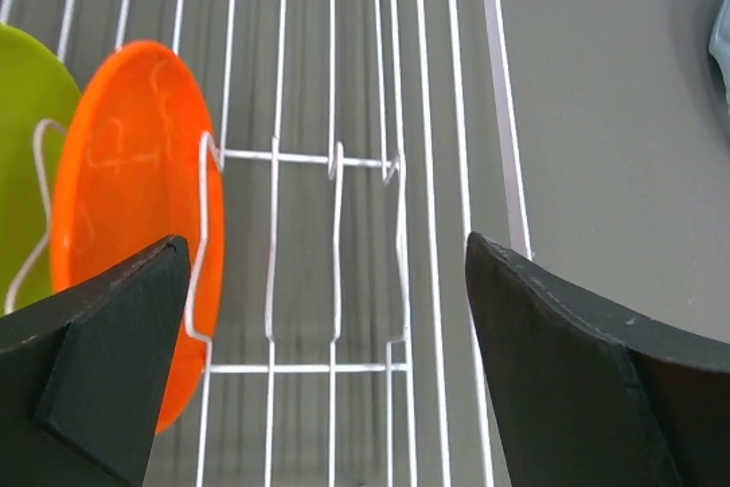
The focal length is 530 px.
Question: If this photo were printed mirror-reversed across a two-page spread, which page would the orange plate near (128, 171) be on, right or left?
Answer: Right.

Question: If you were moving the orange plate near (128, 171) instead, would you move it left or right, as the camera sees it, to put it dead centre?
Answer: Right.

